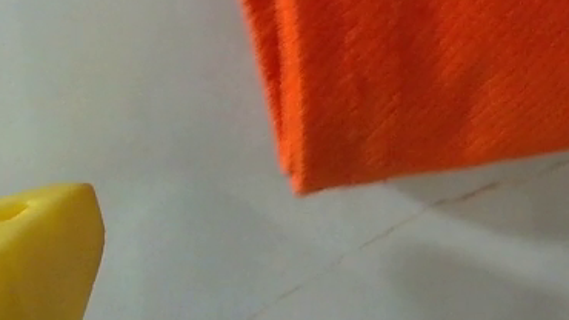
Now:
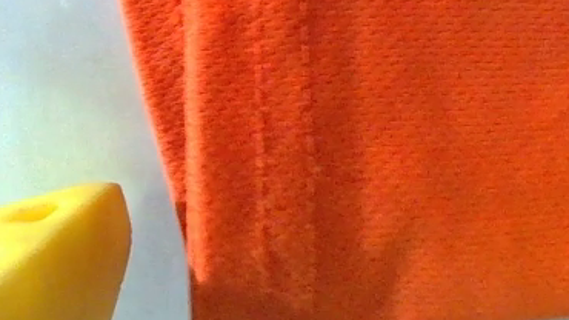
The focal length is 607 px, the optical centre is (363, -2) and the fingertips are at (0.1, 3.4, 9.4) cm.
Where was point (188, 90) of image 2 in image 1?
out of view
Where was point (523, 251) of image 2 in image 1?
out of view
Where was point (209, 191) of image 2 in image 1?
[301, 25]
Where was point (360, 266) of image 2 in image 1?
[438, 92]
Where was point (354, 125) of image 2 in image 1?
out of view
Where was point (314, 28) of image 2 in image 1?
out of view
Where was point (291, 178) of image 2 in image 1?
[374, 11]
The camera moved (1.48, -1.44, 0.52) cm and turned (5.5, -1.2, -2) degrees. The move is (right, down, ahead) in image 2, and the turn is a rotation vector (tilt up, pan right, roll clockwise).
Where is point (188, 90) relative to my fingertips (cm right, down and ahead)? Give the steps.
Match in image 1: out of view, so can't triangulate
Estimated depth ≈ 8.8 cm
Right of the camera = (x - centre x) * depth / focal length = (188 - 363) * 8.8 / 607 = -2.5 cm
Down from the camera = (y - centre y) * depth / focal length = (90 - (-2)) * 8.8 / 607 = 1.3 cm
Offset = (right, down, depth) - fingertips = (-2.5, 1.3, 8.8) - (0.1, 3.4, 9.4) = (-2.6, -2.1, -0.6) cm
Would the fingertips close on that exact spot? no
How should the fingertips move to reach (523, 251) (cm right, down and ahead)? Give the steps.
Match in image 1: out of view, so can't triangulate
Estimated depth ≈ 9.8 cm
Right of the camera = (x - centre x) * depth / focal length = (523 - 363) * 9.8 / 607 = 2.6 cm
Down from the camera = (y - centre y) * depth / focal length = (251 - (-2)) * 9.8 / 607 = 4.1 cm
Offset = (right, down, depth) - fingertips = (2.6, 4.1, 9.8) - (0.1, 3.4, 9.4) = (2.5, 0.7, 0.4) cm
Would the fingertips close on that exact spot? maybe
